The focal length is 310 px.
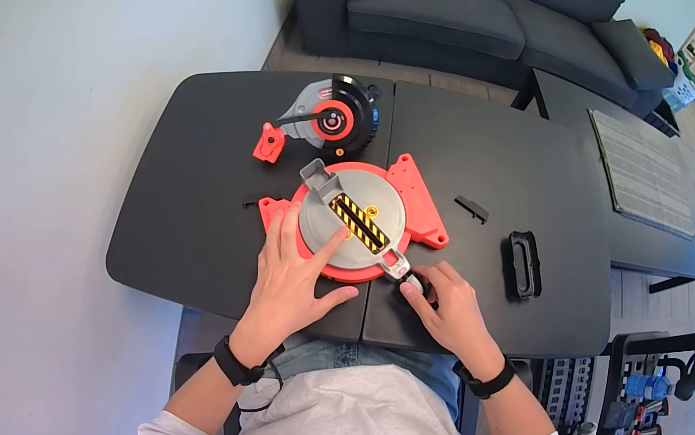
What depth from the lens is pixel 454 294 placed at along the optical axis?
35.2cm

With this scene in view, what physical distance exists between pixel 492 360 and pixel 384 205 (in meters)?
0.26

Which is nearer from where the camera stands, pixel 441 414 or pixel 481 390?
pixel 481 390

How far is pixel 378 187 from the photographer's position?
445 millimetres

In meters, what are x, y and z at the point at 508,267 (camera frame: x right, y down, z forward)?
(0.257, 0.076, 0.440)

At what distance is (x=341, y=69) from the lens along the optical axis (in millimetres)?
1419

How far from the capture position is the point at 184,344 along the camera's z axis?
2.776 ft

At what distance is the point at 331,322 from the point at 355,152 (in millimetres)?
263

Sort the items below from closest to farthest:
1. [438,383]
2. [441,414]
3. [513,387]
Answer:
[513,387] → [441,414] → [438,383]

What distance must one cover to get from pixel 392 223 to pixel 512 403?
11.72 inches

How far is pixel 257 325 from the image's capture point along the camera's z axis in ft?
1.06

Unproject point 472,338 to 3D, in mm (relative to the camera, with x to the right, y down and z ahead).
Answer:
(154, 144, 335)

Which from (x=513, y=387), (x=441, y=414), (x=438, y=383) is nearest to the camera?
(x=513, y=387)

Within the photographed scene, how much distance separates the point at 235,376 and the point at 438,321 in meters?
0.25

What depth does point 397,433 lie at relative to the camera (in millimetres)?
321

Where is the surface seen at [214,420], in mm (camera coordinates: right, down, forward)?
(-161, 247, 295)

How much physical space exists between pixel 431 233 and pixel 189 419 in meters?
0.41

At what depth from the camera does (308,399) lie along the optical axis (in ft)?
1.23

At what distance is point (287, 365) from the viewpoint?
1.450 ft

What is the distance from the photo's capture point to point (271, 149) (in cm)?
47.7

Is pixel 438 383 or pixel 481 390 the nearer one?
pixel 481 390

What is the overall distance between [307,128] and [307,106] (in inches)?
1.37

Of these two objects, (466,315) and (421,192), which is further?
(421,192)
